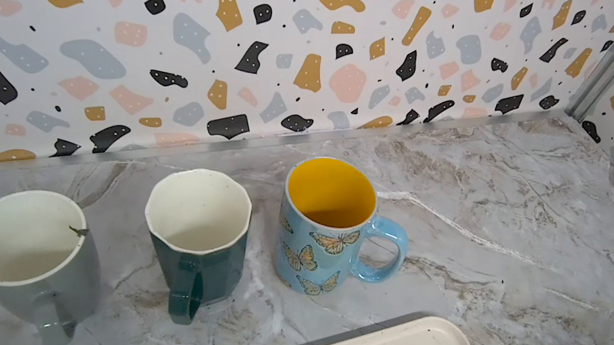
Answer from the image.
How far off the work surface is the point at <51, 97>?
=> 6.0 cm
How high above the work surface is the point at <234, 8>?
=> 15.3 cm
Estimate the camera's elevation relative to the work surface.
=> 37.8 cm
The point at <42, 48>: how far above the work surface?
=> 11.5 cm
